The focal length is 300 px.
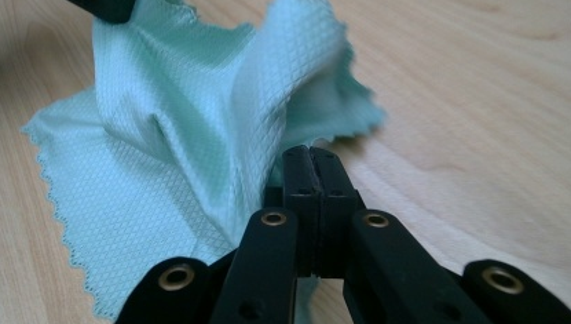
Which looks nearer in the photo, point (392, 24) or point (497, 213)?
point (497, 213)

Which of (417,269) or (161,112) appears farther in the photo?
(161,112)

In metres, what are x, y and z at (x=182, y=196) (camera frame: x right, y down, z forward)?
(-0.049, 0.016, 0.141)

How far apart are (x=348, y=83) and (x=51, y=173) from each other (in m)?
0.161

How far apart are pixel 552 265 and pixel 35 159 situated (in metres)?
0.247

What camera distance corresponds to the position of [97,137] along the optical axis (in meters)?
0.166

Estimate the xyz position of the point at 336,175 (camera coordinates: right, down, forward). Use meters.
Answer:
(0.015, 0.004, 0.086)

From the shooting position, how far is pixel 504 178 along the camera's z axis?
0.125 metres

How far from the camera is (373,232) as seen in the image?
0.067 metres

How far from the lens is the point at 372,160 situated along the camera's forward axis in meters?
0.137

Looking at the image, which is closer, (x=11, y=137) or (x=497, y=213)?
(x=497, y=213)

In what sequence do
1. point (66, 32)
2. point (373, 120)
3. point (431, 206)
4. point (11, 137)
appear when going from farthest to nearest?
point (66, 32) → point (11, 137) → point (373, 120) → point (431, 206)

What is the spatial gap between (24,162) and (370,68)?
7.85 inches

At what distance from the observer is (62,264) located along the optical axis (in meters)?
0.134

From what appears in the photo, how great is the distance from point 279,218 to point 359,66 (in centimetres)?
12.0

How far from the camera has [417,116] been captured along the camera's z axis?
0.145 metres

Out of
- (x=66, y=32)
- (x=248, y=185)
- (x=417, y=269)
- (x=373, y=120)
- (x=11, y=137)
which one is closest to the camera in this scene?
(x=417, y=269)

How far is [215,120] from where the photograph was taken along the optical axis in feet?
0.416

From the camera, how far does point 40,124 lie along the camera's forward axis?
17.6cm

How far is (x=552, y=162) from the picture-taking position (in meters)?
0.126

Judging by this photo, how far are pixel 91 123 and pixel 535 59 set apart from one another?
0.791 ft

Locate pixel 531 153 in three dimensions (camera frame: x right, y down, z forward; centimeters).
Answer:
(10.6, -0.4, 12.9)

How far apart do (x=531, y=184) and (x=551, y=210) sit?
0.038 ft
